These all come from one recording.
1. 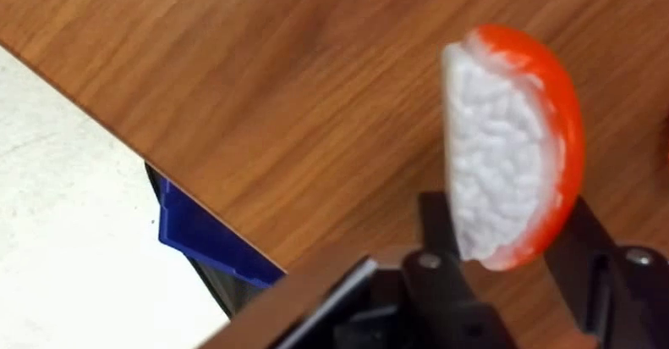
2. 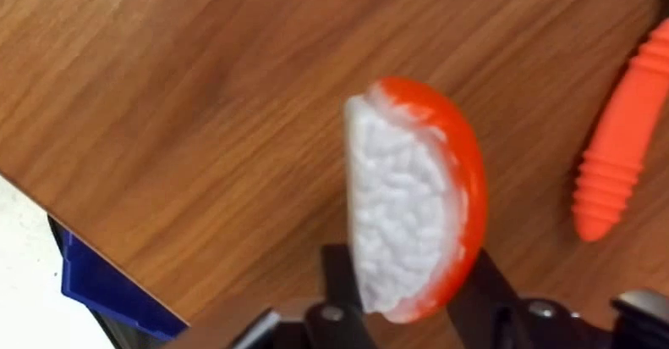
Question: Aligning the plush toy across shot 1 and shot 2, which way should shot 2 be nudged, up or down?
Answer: Up

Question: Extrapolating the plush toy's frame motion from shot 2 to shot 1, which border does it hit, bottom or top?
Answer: Top

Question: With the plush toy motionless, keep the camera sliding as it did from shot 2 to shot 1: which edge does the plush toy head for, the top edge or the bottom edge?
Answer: The top edge

